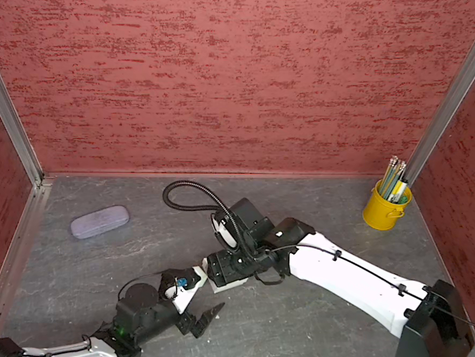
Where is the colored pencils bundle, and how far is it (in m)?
(393, 188), 1.054 m
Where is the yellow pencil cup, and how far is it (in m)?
(378, 213), 1.055 m
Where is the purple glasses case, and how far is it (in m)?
(96, 221), 1.078 m
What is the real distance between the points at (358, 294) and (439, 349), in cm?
10.8
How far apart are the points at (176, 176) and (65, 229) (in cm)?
38.4
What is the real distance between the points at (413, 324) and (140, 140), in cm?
89.9
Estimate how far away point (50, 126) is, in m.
1.123
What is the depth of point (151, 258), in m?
1.049
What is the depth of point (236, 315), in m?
0.942
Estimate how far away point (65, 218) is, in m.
1.127
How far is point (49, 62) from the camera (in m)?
0.970
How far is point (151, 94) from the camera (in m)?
1.038
